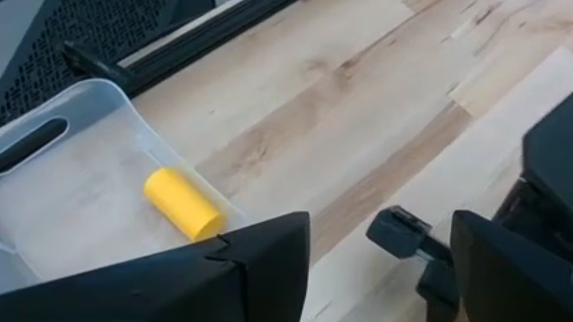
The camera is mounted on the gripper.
The yellow cylinder at (x=183, y=204) sits 329 mm from the camera.
Laterally, the yellow cylinder at (x=183, y=204) lies away from the gripper tips by 129 mm to the left.
